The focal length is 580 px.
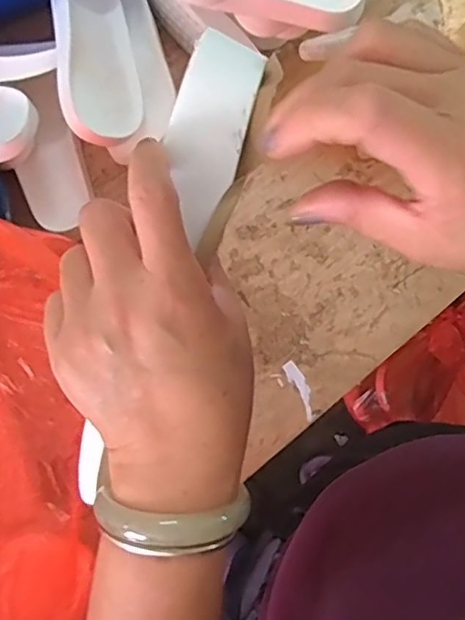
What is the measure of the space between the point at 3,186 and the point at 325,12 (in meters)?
0.415

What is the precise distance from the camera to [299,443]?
4.431ft

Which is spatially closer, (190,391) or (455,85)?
(455,85)

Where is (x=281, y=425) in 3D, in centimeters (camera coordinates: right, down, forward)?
(5.8, 13.6, 67.7)

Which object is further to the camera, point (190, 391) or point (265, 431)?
point (265, 431)

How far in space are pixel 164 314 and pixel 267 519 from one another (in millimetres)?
1144

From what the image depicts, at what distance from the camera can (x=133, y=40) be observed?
0.742 meters

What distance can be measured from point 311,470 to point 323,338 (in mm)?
719

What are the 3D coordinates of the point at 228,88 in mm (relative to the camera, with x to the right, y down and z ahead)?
(-2, -96, 259)

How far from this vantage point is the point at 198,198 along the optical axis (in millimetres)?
264

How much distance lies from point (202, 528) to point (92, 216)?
14.1cm

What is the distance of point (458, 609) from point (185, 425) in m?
0.125

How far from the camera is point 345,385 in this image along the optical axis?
0.690 metres

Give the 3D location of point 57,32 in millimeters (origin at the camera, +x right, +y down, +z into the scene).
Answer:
(-200, -320, 697)

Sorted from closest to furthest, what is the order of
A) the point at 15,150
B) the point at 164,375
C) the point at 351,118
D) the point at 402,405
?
the point at 351,118
the point at 164,375
the point at 15,150
the point at 402,405

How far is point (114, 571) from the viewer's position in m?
0.249

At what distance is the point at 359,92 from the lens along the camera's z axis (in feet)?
0.610

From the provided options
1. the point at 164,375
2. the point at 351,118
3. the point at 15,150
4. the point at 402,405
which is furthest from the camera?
the point at 402,405

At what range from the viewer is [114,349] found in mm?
238

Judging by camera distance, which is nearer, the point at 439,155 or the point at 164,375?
the point at 439,155

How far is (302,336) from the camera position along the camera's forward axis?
2.320ft

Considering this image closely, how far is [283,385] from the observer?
69.0cm

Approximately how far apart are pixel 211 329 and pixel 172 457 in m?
0.056
